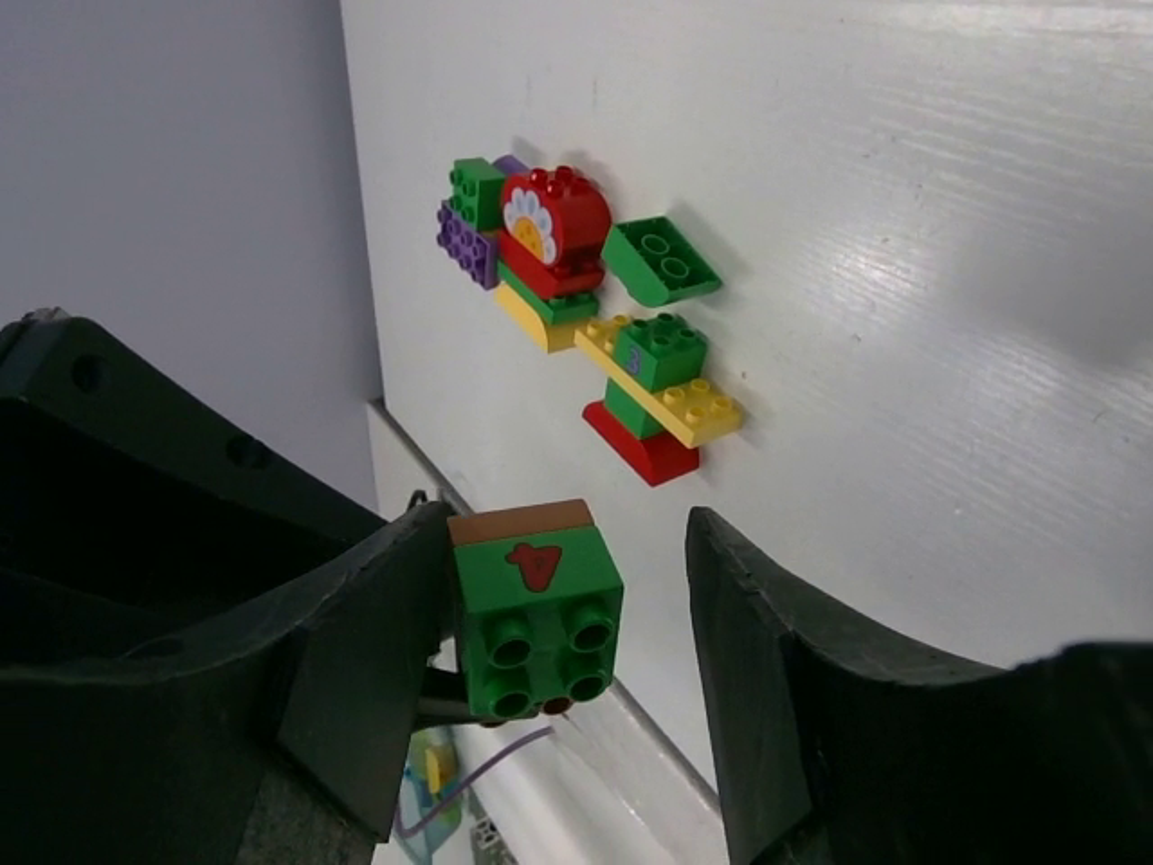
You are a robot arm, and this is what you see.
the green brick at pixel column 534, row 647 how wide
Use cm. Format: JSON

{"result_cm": 3.2}

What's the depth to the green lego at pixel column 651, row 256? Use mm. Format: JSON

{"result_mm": 320}

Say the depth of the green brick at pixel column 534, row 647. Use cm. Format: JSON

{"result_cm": 13.8}

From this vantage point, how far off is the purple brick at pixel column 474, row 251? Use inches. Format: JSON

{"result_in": 16.6}

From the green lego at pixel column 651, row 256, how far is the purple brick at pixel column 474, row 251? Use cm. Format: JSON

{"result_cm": 14.4}

